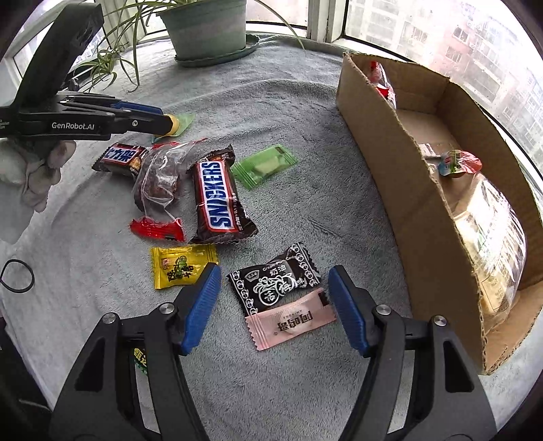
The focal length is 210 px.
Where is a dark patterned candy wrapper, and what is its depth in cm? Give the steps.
Pixel: (259, 287)
Opposite edges: (238, 296), (312, 260)
Apparent span = √((312 - 238)² + (296 - 260)²) = 82 px
Real span ≈ 4.8 cm
Depth = focal length × real span / apparent span = 210 × 4.8 / 82 = 12.3 cm
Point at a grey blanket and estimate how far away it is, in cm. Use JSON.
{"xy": [297, 389], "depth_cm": 8.9}
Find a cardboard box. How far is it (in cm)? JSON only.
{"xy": [436, 112], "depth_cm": 18.4}
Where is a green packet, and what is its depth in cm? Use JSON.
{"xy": [251, 170], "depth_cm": 15.0}
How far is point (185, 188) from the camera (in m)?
0.149
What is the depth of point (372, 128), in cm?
12.6
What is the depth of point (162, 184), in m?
0.121
